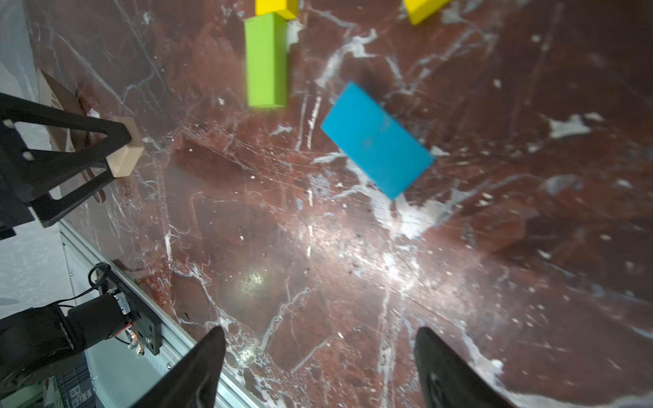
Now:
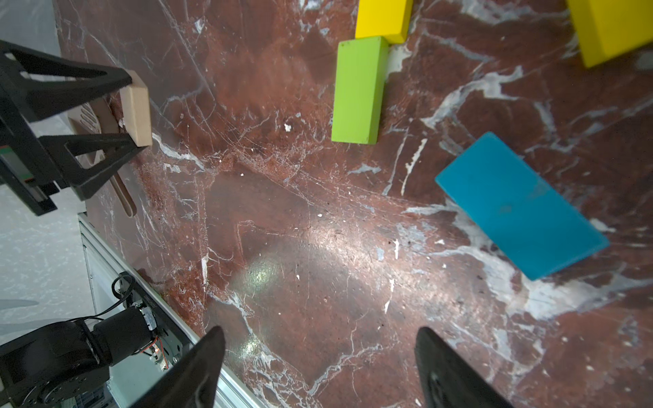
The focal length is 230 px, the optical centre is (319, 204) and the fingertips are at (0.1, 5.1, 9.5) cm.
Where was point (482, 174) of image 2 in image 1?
[351, 117]
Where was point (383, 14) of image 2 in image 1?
out of view
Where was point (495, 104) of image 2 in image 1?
[361, 61]
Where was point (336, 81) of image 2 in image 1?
[247, 54]
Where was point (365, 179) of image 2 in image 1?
[281, 138]
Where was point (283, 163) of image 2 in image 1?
[221, 134]
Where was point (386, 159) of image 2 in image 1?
[295, 118]
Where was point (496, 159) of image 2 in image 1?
[358, 104]
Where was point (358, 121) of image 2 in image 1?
[265, 87]
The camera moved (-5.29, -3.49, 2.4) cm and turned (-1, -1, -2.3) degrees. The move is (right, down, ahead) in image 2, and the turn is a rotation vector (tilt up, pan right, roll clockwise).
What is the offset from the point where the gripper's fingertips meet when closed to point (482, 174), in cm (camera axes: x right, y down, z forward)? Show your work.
Same point in image 1: (351, 117)
Lens distortion: small
Without the rotation = (351, 117) rotated by (1, 1, 2.3) degrees = (359, 114)
Disparity in x = 359 − 482 = -123 px
Pixels from centre = 359 − 319 = 40 px
Depth = (focal length × move right − pixels from centre × move ahead) / disparity = (230 × (-5.29) − 40 × 2.4) / (-123) = (-1216.7 − 96) / (-123) = -1312.7 / (-123) = 10.7 cm
Right of the camera = (x − centre x) × depth / focal length = (482 − 319) × 10.7 / 230 = 7.6 cm
Down from the camera = (y − centre y) × depth / focal length = (174 − 204) × 10.7 / 230 = -1.4 cm
Offset = (right, down, depth) − fingertips = (7.6, -1.4, 10.7) − (0.1, 5.1, 9.5) = (7.5, -6.5, 1.2) cm
Between the fingers? no
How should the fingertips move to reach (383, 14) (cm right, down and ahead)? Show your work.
Same point in image 1: out of view, so can't triangulate
Estimated depth ≈ 11.4 cm
Right of the camera ≈ 3.2 cm
Down from the camera ≈ -8.8 cm
Offset = (right, down, depth) − fingertips = (3.2, -8.8, 11.4) − (0.1, 5.1, 9.5) = (3.1, -13.9, 1.9) cm
Between the fingers? no
